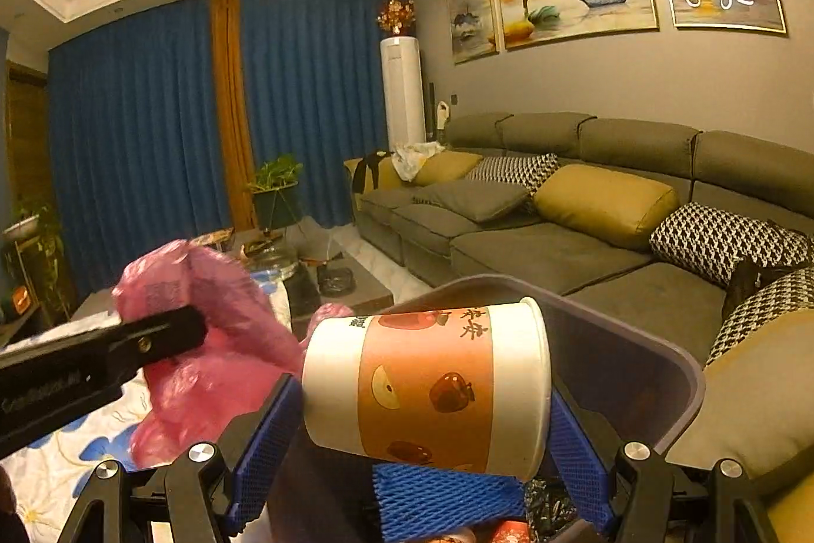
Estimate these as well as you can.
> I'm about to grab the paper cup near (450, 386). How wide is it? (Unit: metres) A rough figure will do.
0.05
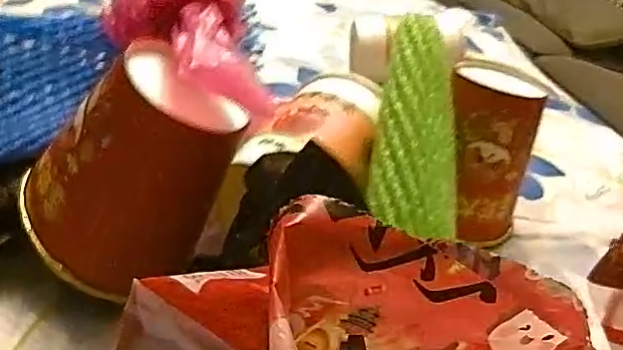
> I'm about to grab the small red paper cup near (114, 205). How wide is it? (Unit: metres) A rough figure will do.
0.06
